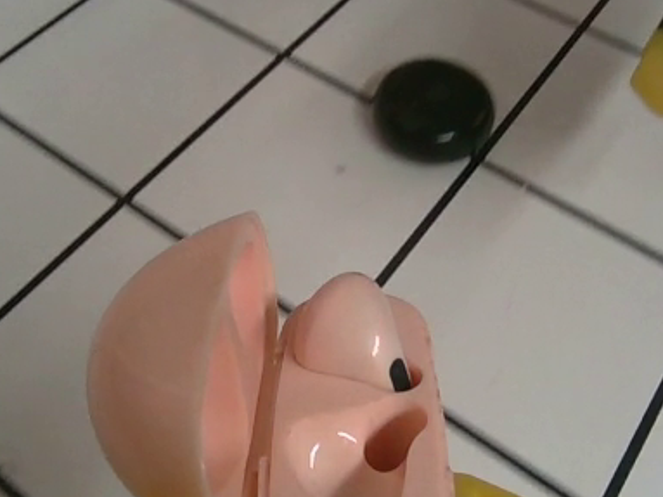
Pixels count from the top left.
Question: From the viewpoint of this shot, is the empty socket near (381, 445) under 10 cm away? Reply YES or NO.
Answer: YES

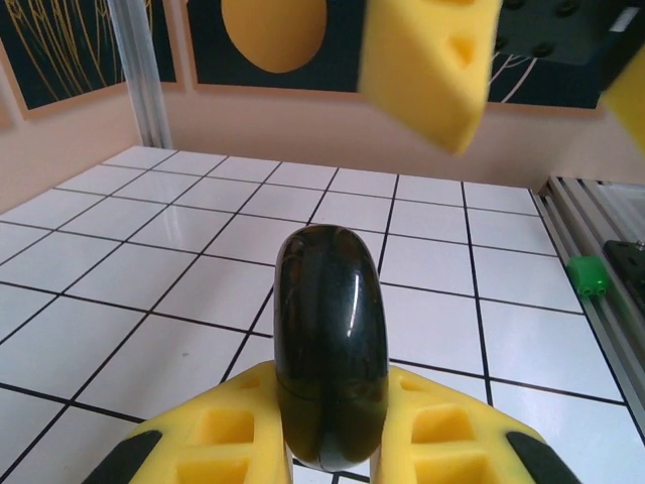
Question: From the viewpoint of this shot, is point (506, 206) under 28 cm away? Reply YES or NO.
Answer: NO

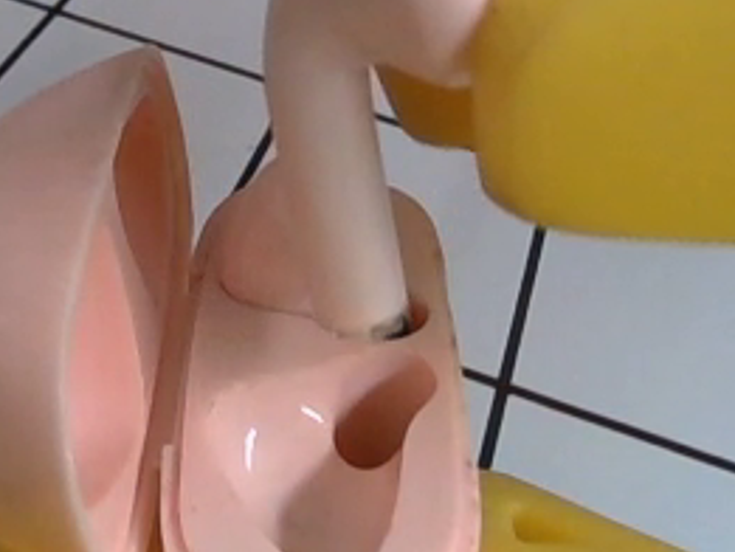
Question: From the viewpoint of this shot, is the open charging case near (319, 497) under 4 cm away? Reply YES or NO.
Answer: NO

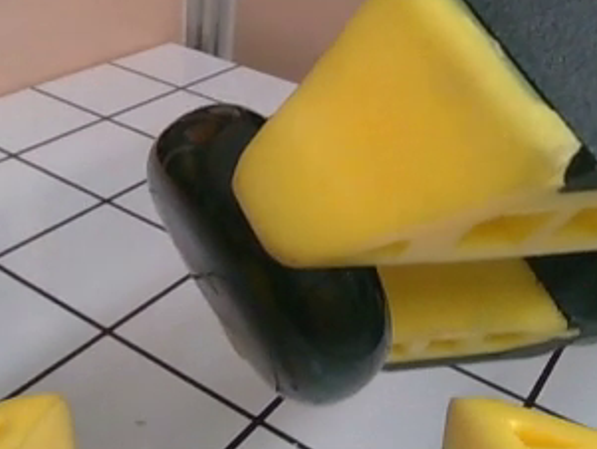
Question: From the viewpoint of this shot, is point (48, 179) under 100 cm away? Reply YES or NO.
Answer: YES

